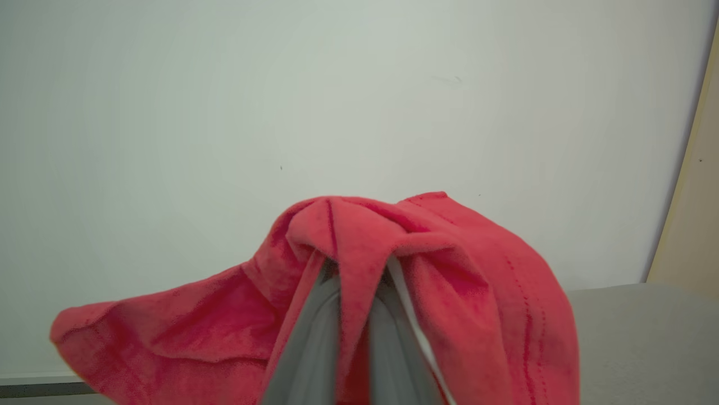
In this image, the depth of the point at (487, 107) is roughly 69.6 centimetres.
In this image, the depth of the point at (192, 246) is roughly 63.7 centimetres.
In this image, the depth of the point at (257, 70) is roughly 58.1 centimetres.
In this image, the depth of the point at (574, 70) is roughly 70.7 centimetres.
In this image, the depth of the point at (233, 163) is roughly 61.4 centimetres.
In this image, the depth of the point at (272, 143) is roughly 62.1 centimetres.
